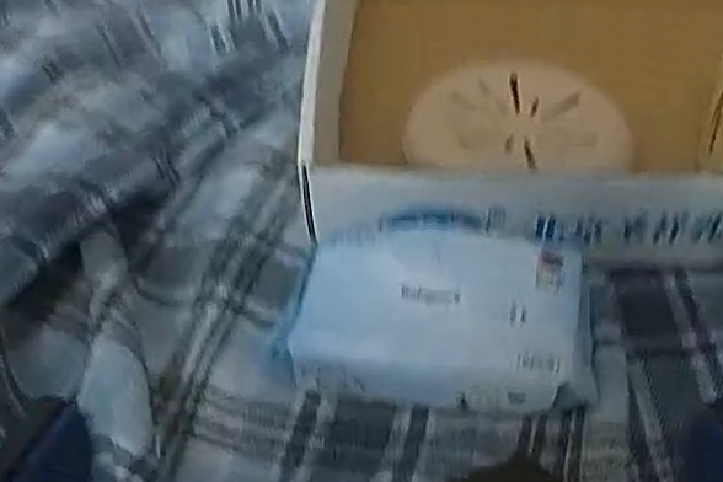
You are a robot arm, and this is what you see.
1. Is the blue wipes pack too wide for gripper fingers that max out at 7 cm?
nope
2. Considering the location of the blue wipes pack at column 440, row 320, what displacement along the camera's left/right, up/down and forward/back would the round beige disc at column 520, row 123 need to reach it?
left by 3.3 cm; down by 5.5 cm; back by 7.4 cm
